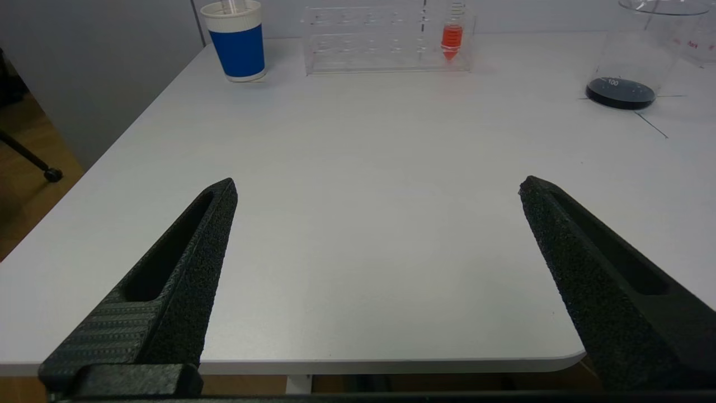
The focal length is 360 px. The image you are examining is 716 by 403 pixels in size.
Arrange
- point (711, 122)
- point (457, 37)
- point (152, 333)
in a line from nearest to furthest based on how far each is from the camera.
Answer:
point (152, 333) < point (711, 122) < point (457, 37)

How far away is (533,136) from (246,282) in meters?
0.318

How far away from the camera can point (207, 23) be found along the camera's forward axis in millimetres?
463

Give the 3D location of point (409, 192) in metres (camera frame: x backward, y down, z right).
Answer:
(-0.319, -0.006, 0.049)

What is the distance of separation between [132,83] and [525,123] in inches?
31.18

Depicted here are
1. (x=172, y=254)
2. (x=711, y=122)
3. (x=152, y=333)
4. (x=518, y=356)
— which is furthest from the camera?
(x=711, y=122)

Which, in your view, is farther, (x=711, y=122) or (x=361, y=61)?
(x=361, y=61)

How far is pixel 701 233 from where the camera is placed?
27.2 centimetres

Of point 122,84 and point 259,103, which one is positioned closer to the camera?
point 259,103

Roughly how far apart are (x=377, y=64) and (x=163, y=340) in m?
0.517

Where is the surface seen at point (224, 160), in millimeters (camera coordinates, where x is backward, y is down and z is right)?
(-367, -39, -132)

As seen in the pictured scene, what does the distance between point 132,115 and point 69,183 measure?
1083 millimetres

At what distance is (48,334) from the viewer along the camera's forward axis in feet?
0.754

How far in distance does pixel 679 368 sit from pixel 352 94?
1.455 feet

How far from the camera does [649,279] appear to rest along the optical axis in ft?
0.255

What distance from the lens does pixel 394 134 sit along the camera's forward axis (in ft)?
1.287

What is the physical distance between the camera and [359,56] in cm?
53.4

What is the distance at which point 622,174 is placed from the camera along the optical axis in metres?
0.327

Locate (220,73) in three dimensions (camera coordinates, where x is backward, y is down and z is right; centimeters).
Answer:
(-54.3, -18.9, -20.3)

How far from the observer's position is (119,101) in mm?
816

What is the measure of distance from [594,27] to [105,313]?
822 millimetres

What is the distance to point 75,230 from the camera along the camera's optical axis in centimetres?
30.1

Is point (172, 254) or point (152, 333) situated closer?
point (152, 333)
